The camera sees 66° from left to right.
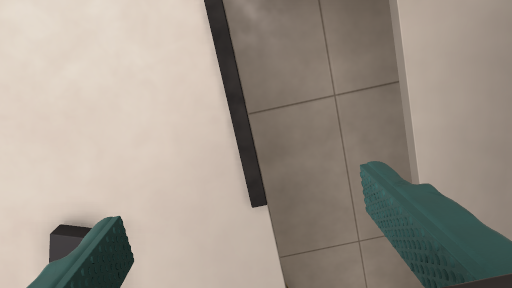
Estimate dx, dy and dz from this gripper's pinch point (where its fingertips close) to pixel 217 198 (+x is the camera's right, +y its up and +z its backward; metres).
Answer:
(-0.043, -0.036, -0.311)

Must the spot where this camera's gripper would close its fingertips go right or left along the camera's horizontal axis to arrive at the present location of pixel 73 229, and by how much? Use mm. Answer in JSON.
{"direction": "left", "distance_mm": 219}

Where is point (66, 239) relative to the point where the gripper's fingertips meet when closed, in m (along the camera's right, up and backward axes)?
(-0.220, -0.082, -0.289)

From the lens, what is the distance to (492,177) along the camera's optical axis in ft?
2.17

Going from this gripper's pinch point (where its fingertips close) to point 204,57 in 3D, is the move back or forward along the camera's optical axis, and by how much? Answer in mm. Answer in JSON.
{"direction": "forward", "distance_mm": 271}

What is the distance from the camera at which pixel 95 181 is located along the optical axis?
0.48 m

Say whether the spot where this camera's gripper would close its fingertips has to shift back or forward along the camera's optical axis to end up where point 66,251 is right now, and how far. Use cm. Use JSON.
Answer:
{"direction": "forward", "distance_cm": 29.3}

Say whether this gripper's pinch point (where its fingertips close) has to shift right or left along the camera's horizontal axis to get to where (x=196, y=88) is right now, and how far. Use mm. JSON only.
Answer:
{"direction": "left", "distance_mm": 64}

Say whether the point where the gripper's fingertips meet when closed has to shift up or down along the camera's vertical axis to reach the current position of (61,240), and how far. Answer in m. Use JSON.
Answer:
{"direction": "down", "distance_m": 0.083}

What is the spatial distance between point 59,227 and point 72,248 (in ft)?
0.11

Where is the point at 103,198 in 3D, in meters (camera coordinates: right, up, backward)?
(-0.189, -0.067, -0.490)

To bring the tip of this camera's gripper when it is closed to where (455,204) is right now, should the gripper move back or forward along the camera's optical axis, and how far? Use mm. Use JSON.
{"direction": "back", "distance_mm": 61}

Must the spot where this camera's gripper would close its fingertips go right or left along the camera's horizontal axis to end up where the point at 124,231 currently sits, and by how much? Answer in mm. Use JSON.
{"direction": "left", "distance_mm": 54}

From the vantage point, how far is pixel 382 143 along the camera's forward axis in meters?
1.25

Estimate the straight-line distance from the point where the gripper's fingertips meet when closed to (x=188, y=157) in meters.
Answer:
0.31

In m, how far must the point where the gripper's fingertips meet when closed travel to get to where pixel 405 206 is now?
0.08

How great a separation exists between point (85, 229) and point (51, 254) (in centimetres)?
4.6

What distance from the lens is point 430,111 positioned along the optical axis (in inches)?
24.91

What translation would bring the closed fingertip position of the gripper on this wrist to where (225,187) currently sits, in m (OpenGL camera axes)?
(-0.033, -0.022, -0.308)

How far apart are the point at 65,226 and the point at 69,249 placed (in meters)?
0.03
